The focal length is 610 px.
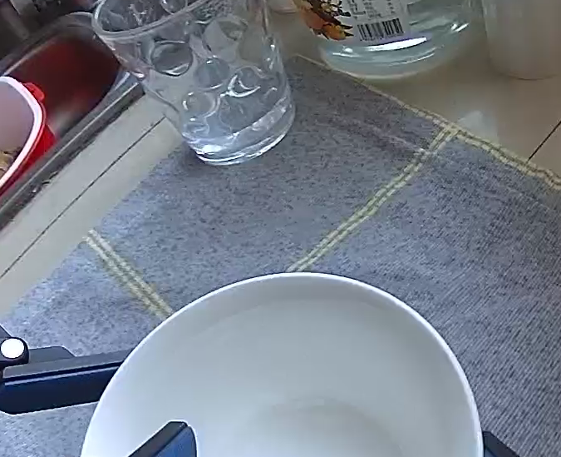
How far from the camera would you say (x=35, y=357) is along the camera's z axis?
179mm

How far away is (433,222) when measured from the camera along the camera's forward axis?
0.868 ft

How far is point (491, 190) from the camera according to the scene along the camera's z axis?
26.1cm

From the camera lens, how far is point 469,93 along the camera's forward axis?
0.310 metres

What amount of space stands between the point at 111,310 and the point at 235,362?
0.152 meters

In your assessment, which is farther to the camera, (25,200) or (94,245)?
(25,200)

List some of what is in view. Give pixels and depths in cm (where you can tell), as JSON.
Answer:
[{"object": "bowl", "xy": [318, 441], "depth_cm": 14.9}, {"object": "sink", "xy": [80, 66], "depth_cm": 50.0}, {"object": "drinking glass", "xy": [202, 58]}]

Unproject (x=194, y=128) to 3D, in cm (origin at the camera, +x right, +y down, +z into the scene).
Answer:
(-4.4, -5.1, 31.3)

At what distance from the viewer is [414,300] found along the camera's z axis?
24.3cm

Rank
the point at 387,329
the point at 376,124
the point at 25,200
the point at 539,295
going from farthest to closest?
the point at 25,200 → the point at 376,124 → the point at 539,295 → the point at 387,329

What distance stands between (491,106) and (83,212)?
0.235 metres

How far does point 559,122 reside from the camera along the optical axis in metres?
0.279

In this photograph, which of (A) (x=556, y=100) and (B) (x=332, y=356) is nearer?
(B) (x=332, y=356)

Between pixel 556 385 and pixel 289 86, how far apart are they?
0.674ft

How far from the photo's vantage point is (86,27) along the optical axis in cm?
53.6

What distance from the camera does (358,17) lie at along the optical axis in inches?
12.05

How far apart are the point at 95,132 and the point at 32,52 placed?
22.4cm

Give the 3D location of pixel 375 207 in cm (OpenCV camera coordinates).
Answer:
(4.3, -1.0, 28.1)
